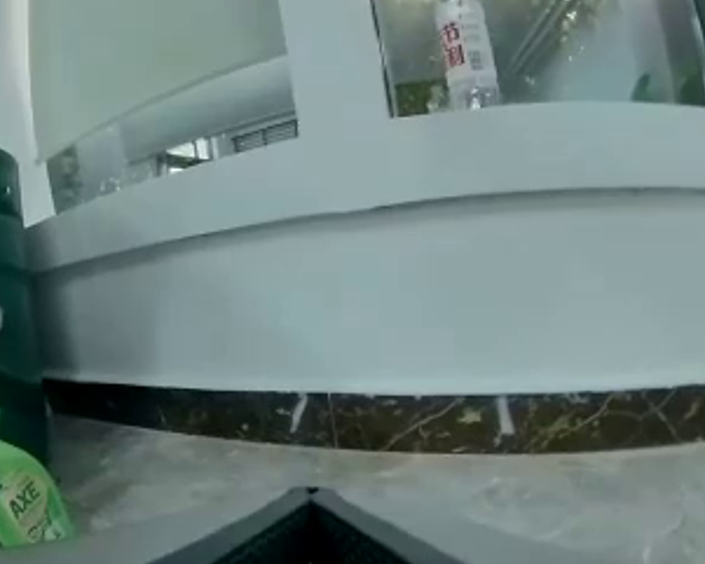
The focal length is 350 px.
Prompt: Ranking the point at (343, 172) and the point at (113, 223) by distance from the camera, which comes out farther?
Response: The point at (113, 223).

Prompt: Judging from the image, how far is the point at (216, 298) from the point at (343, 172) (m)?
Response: About 0.25 m.

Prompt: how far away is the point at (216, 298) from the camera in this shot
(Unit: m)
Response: About 0.48 m.

